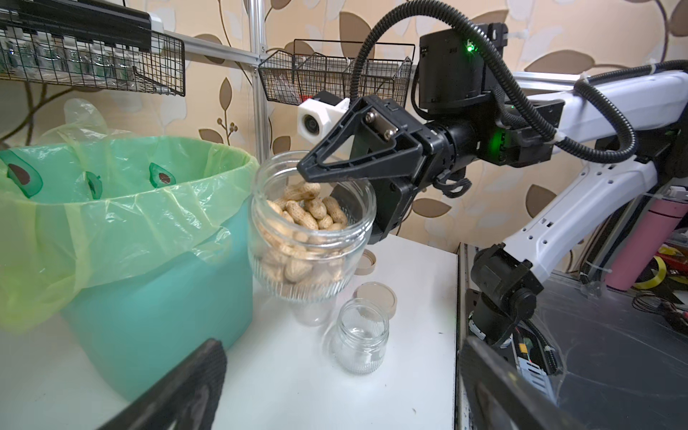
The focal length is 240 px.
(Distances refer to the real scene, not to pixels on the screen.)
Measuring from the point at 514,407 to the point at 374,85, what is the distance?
25.56 inches

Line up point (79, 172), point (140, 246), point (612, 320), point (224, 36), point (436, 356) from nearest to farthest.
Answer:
point (140, 246) < point (79, 172) < point (436, 356) < point (612, 320) < point (224, 36)

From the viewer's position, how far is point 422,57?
8.19 inches

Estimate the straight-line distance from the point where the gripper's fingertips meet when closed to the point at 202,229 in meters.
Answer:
0.181

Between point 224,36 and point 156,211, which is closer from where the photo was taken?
point 156,211

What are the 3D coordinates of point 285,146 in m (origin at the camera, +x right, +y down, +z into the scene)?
(-0.210, -0.231, 0.874)

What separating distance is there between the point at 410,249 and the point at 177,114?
68.8 centimetres

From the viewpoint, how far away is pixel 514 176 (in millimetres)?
611

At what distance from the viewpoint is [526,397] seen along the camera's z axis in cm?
6.3

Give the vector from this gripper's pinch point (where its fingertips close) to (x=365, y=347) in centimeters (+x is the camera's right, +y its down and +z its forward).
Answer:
(3.0, 12.1, 23.5)

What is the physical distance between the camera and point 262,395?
1.032 ft

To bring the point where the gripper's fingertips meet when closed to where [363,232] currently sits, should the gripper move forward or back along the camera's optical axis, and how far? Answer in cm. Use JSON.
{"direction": "forward", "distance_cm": 5.7}

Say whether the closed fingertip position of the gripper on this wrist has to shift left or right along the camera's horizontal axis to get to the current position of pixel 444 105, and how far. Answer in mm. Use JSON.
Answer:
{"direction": "right", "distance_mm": 87}

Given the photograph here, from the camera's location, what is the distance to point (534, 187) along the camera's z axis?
0.601m

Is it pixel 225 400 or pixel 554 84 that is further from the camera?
pixel 554 84

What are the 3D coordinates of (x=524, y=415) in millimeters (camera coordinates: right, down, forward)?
(47, 49, 62)

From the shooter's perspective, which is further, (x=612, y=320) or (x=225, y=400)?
(x=612, y=320)

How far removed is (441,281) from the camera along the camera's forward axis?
55.1 centimetres

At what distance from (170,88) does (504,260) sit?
2.090 feet

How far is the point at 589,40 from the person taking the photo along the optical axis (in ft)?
1.590

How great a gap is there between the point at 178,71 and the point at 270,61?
0.376 m

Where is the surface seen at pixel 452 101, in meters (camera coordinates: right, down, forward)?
(0.093, -0.090, 0.204)

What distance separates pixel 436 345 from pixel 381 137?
1.209ft

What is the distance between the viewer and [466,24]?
0.160 metres

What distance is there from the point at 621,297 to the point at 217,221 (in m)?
0.853

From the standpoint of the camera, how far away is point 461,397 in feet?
1.097

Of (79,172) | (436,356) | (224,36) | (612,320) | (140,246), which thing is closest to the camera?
(140,246)
